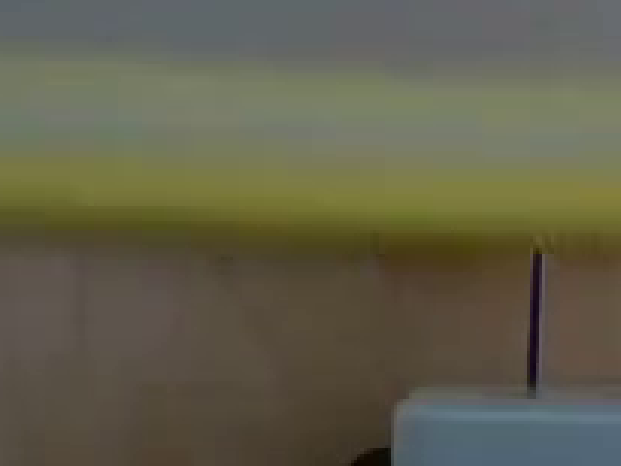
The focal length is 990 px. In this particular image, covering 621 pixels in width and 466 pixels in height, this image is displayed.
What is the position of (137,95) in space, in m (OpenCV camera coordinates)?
(-0.016, -0.013, 0.101)

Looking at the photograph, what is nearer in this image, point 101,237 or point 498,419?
point 498,419

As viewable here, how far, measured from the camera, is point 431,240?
0.113m

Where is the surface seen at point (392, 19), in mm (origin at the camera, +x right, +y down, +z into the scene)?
(10, -24, 113)

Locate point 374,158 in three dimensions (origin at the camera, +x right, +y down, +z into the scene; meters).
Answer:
(0.007, -0.007, 0.099)

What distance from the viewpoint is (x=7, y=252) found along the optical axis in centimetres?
11.8

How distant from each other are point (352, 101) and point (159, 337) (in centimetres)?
3.7

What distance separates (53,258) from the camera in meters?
0.118

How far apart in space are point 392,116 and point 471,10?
22mm

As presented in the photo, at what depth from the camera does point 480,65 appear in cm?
11.2

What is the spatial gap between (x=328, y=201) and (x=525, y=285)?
2.8 centimetres

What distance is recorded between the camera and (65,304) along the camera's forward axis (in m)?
0.118

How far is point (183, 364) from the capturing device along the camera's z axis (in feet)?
0.381

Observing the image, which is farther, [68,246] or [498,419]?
[68,246]

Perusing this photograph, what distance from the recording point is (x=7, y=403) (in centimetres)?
11.8

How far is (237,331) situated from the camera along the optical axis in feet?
0.379

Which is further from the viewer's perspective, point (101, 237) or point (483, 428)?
point (101, 237)

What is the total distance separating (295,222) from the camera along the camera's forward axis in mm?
102

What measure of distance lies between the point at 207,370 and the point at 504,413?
0.042 meters

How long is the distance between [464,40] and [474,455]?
1.97 inches

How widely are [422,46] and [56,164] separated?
0.041m
